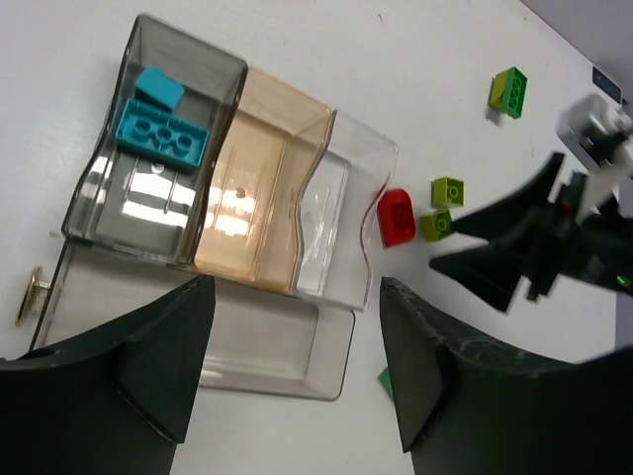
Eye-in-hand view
Suppose the binned red lego at pixel column 397, row 220 got nudged directly away from the cyan lego at pixel column 161, row 138. Would it move to the right or left in the image? -> right
Would a block dropped immediately to the image-left of the cyan lego at pixel column 161, row 138 crowd the space between the cyan lego at pixel column 161, row 138 and the binned red lego at pixel column 397, row 220? -> no
